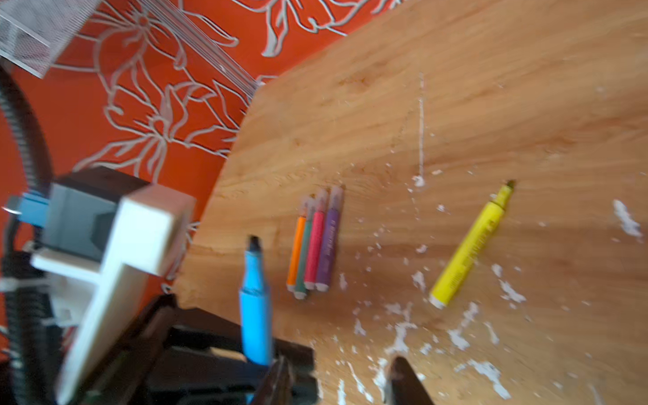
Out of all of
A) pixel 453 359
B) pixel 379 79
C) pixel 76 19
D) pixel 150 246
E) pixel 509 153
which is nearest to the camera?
pixel 150 246

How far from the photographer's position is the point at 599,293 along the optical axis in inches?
7.58

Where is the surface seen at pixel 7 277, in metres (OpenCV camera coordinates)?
(-0.127, 0.029, 0.129)

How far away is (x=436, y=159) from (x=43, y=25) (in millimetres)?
611

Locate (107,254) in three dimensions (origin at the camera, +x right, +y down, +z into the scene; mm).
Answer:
(-88, 20, 128)

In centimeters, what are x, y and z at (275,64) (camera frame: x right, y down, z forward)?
(-12.5, -34.3, 80.3)

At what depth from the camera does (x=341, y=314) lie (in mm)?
332

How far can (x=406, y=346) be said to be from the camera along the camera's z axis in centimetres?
26.8

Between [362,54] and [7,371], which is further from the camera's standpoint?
[362,54]

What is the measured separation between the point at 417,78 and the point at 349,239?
0.771 ft

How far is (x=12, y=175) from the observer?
554 mm

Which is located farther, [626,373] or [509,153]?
[509,153]

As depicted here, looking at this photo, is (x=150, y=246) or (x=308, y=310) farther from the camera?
(x=308, y=310)

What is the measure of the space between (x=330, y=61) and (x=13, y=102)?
1.851 ft

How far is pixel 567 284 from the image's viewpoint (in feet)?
0.679

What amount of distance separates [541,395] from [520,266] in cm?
8.4

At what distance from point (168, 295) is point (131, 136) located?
0.611 metres

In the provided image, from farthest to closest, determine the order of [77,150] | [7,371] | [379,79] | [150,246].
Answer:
[77,150] → [379,79] → [7,371] → [150,246]

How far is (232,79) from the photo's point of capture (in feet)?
2.827

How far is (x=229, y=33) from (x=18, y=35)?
1.282 ft

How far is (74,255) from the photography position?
5.14 inches

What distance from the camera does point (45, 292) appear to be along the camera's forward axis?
135 mm

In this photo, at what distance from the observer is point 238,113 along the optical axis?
877mm
